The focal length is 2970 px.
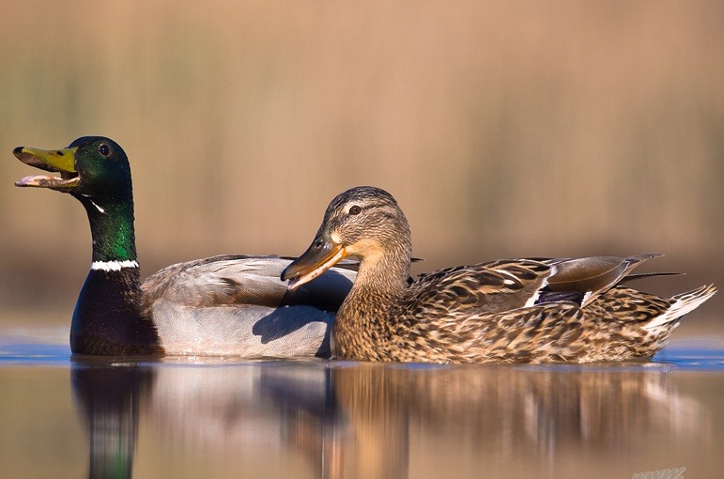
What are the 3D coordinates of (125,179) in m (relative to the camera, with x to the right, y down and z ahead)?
(-1.29, -0.33, 16.26)

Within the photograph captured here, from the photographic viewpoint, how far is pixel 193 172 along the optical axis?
22.9 metres

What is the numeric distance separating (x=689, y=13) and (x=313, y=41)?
9.85 ft

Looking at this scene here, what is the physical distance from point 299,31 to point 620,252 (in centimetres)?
359

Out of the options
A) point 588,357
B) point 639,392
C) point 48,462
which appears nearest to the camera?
point 48,462

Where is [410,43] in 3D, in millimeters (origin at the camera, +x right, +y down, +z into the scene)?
(395, -1586, 24079)

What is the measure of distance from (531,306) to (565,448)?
550 centimetres

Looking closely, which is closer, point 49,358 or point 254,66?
point 49,358

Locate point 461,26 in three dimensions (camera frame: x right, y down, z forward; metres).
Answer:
(0.80, -1.72, 24.02)

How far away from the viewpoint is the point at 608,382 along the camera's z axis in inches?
508

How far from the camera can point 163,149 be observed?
75.5ft

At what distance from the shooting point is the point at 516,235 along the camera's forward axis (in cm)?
2225

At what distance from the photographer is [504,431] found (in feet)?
32.6

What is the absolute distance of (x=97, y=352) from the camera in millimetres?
15410

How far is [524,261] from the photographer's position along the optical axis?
50.3ft

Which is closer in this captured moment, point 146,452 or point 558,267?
point 146,452

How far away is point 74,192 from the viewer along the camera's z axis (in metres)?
15.9

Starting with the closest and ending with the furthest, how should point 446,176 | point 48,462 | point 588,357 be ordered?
point 48,462, point 588,357, point 446,176

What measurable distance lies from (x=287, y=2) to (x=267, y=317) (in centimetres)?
851

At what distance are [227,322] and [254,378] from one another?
2.60 m

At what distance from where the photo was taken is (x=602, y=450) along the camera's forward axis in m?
9.20

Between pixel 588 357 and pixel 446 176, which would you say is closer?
pixel 588 357

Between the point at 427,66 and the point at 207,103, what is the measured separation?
5.93 feet
